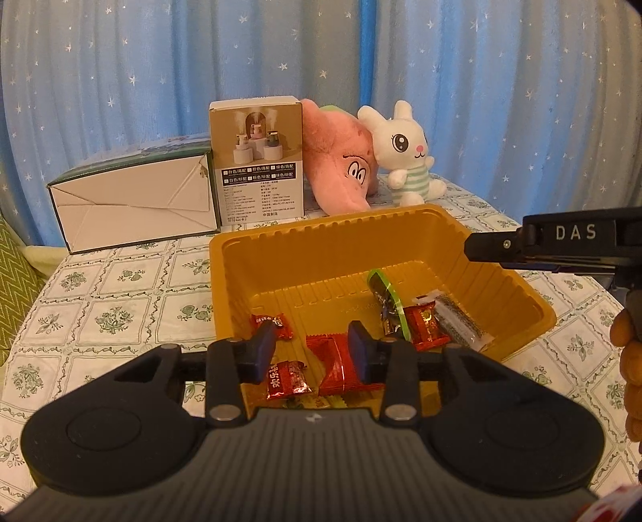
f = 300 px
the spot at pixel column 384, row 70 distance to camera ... 54.6 cm
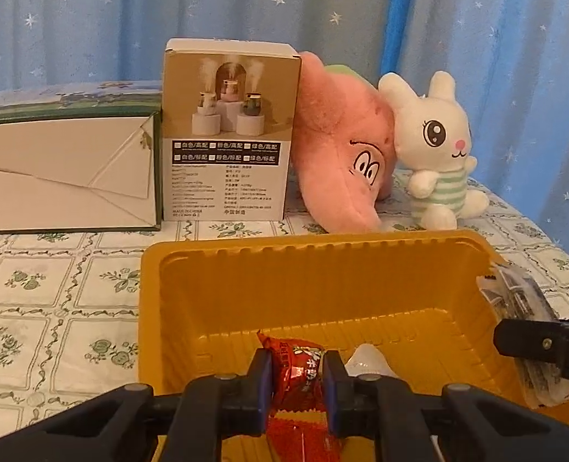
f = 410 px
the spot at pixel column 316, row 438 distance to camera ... 19.6 cm
